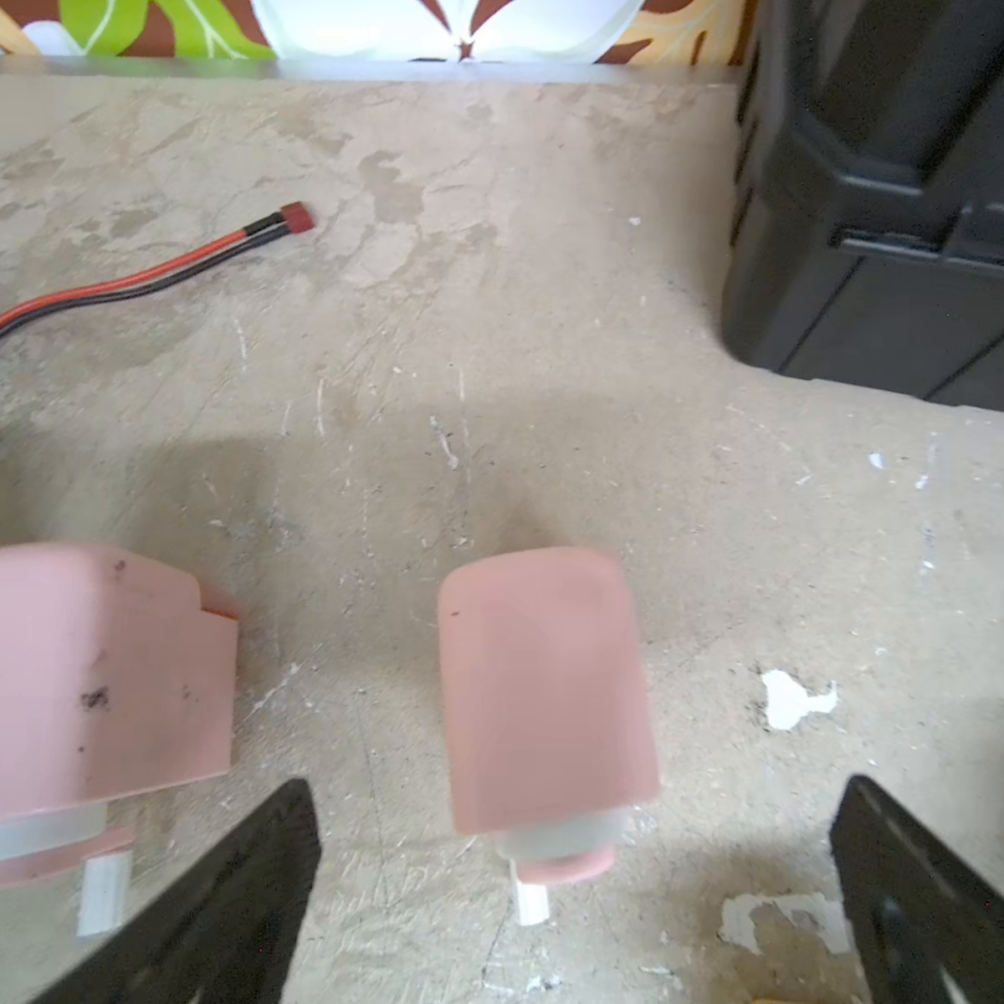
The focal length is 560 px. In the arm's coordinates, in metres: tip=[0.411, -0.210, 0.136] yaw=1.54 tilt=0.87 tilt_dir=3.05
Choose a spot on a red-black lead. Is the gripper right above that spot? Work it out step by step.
Red-black lead: pixel (101, 294)
Spot straight below the gripper: (570, 790)
Error right in the picture ≈ -0.206 m
Error up in the picture ≈ 0.182 m
Picture right, in the arm's axes = (cos(yaw), sin(yaw)) = (cos(1.54), sin(1.54)) = (0.031, 1.000)
Picture up, in the arm's axes = (-sin(yaw), cos(yaw)) = (-1.000, 0.031)
Move = error right * picture right + error up * picture up = -0.206 * (0.031, 1.000) + 0.182 * (-1.000, 0.031) = (-0.188, -0.200) m
New position = tip + move = (0.411, -0.210) + (-0.188, -0.200) = (0.223, -0.410) m
Distance to move = sqrt((-0.188)^2 + (-0.200)^2) = 0.274 m
Lined up (within 0.02 m)? 0.274 >= 0.02, so no
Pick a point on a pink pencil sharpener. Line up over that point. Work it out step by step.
Pink pencil sharpener: pixel (541, 698)
Spot straight below the gripper: (570, 790)
Error right in the picture ≈ -0.007 m
Error up in the picture ≈ 0.020 m
Picture right, in the arm's axes = (cos(yaw), sin(yaw)) = (cos(1.54), sin(1.54)) = (0.031, 1.000)
Picture up, in the arm's axes = (-sin(yaw), cos(yaw)) = (-1.000, 0.031)
Move = error right * picture right + error up * picture up = -0.007 * (0.031, 1.000) + 0.020 * (-1.000, 0.031) = (-0.020, -0.006) m
New position = tip + move = (0.411, -0.210) + (-0.020, -0.006) = (0.391, -0.216) m
Distance to move = sqrt((-0.020)^2 + (-0.006)^2) = 0.021 m
Lined up before the move (within 0.02 m)? 0.021 >= 0.02, so no
